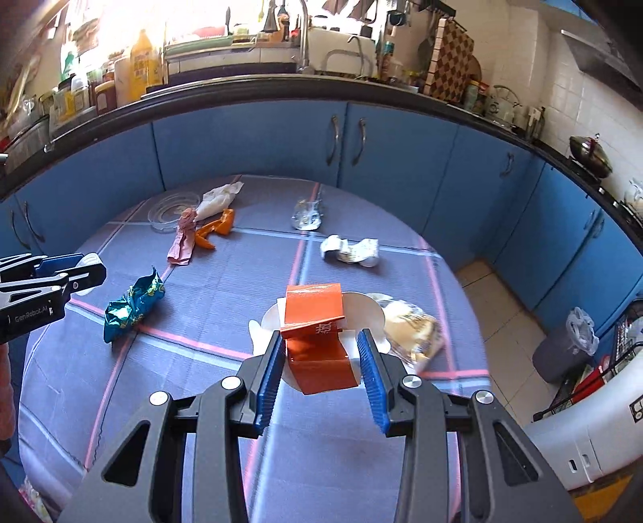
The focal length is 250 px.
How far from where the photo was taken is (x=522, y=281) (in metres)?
1.033

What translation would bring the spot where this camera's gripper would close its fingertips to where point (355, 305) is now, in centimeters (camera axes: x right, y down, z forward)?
(1.8, -1.9, 0.8)

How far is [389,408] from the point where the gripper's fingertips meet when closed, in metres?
0.066

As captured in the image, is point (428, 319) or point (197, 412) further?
point (428, 319)

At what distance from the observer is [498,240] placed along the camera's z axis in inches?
45.31

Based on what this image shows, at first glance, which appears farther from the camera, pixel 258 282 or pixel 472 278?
pixel 472 278

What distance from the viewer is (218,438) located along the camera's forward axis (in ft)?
0.165

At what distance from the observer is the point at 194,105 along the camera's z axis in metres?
0.305

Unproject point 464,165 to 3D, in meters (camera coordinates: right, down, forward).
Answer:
(0.473, -0.356, 0.657)

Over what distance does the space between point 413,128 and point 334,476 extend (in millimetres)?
664

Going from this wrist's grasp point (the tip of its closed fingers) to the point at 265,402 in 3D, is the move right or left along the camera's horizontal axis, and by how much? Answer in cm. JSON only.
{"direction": "left", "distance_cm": 1.9}

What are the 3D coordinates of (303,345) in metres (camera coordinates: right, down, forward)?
(-0.009, 0.036, 0.119)

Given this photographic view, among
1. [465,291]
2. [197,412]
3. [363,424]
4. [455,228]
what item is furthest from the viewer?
[465,291]

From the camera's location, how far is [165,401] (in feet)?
0.199

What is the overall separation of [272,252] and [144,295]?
0.502ft

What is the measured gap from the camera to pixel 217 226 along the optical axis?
0.301 metres

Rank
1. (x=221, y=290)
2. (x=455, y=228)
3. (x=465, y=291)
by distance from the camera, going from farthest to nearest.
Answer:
(x=465, y=291)
(x=455, y=228)
(x=221, y=290)

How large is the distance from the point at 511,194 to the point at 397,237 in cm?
109.6

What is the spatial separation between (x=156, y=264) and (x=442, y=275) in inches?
13.92

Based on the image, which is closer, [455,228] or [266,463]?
[266,463]

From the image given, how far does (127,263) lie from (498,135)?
3.519 ft

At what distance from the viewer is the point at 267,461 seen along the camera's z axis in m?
0.136

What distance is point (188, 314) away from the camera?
0.707 ft

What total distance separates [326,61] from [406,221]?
0.661m

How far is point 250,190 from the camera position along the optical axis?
38.4cm

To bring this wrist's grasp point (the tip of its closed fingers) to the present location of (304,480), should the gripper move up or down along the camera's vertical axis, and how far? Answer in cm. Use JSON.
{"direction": "down", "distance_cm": 10.9}

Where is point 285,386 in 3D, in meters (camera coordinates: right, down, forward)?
(-0.028, 0.089, 0.180)
